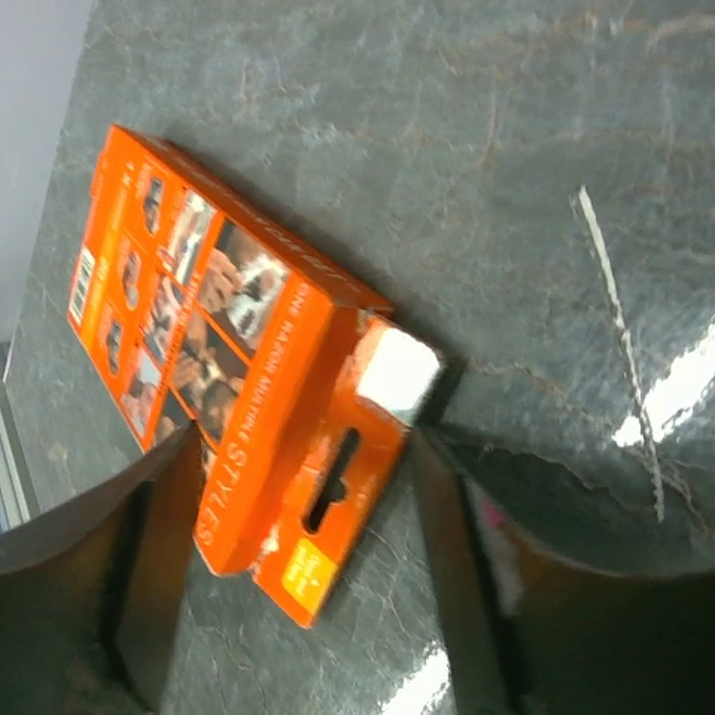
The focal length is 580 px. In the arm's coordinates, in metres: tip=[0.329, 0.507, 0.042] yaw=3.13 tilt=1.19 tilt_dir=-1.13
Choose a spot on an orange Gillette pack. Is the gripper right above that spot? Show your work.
Orange Gillette pack: at (209, 319)
Going straight down, the gripper lands at: (340, 439)
Error right in the image ≈ -0.045 m
Error up in the image ≈ 0.037 m
Image right, in the arm's axes = (cos(yaw), sin(yaw)) = (cos(3.13), sin(3.13)) = (-1.000, 0.012)
Image up, in the arm's axes = (-sin(yaw), cos(yaw)) = (-0.012, -1.000)
Move = error right × image right + error up × image up = -0.045 × (-1.000, 0.012) + 0.037 × (-0.012, -1.000) = (0.045, -0.038) m
New position = tip + move = (0.329, 0.507) + (0.045, -0.038) = (0.374, 0.469) m
Distance to move = √(0.045² + (-0.038)²) = 0.059 m
Lined up (within 0.02 m)? 0.059 ≥ 0.02, so no
